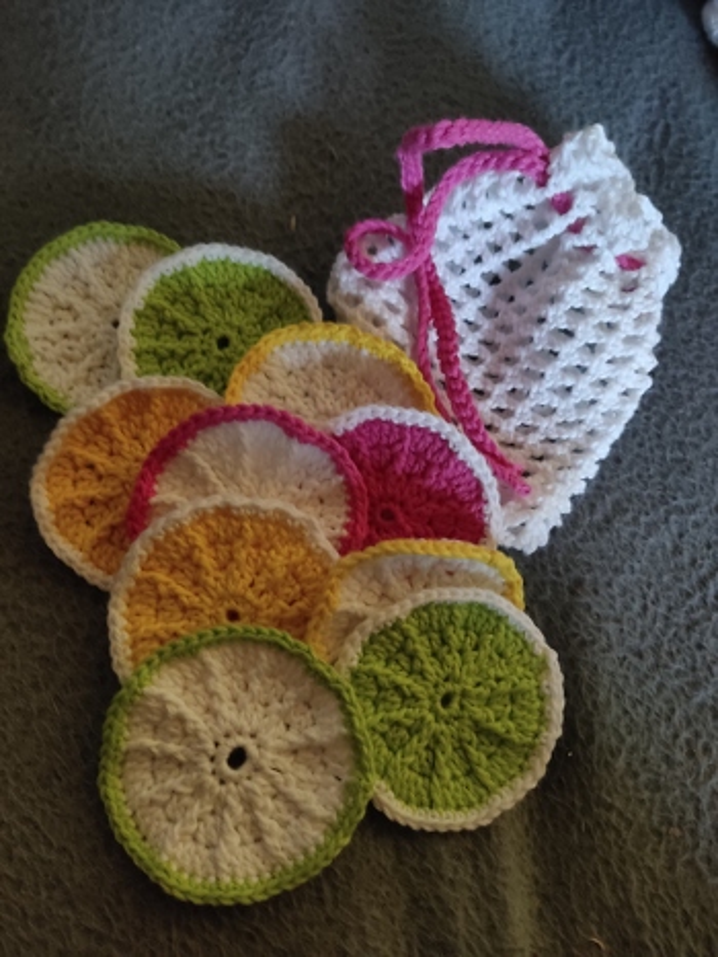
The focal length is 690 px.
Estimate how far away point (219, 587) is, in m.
0.266
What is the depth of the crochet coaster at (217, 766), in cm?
25.6
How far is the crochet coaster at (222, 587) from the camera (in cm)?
27.1
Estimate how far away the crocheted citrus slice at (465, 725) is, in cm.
27.4
